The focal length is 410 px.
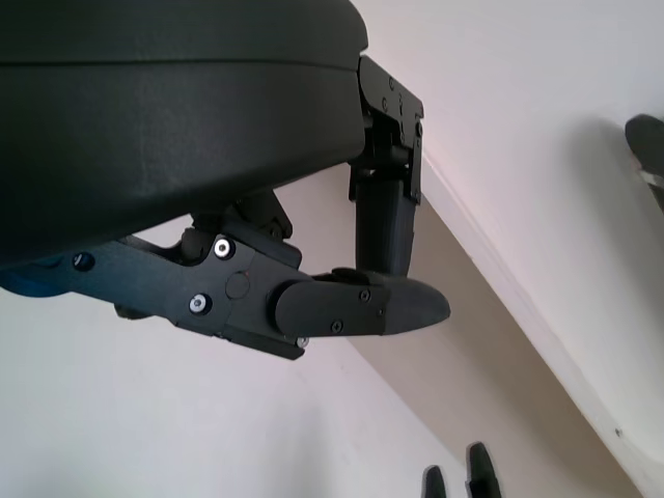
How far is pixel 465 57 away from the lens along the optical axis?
1.907ft

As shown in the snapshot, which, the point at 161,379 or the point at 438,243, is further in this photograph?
the point at 438,243

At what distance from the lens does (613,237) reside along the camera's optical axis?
0.701 metres

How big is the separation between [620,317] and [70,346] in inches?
33.32

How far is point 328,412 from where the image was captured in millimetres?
477

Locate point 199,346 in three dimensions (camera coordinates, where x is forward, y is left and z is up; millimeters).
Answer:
(383, 124, -95)

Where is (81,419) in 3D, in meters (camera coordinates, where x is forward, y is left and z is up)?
(0.269, 0.167, -0.117)

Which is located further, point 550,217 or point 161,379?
point 550,217

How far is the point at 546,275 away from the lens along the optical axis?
675mm

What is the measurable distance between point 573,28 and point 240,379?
0.692 meters

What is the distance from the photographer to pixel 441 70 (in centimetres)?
57.4

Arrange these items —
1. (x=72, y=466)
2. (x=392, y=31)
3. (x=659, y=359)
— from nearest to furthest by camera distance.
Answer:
(x=72, y=466) < (x=392, y=31) < (x=659, y=359)

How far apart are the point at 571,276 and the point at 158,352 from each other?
65.6 cm

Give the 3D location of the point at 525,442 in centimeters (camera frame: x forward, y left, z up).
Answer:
(75.9, -36.6, -37.2)

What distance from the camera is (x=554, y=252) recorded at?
2.204ft

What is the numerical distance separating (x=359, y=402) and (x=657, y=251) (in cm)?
61.8

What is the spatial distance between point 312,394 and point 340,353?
0.350 ft

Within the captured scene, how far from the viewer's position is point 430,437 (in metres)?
0.642

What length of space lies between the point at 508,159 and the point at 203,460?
56.6 cm

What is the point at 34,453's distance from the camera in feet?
0.787

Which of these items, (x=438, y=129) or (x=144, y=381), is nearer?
(x=144, y=381)

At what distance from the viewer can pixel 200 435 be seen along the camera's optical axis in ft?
1.091

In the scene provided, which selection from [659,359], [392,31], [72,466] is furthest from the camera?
[659,359]
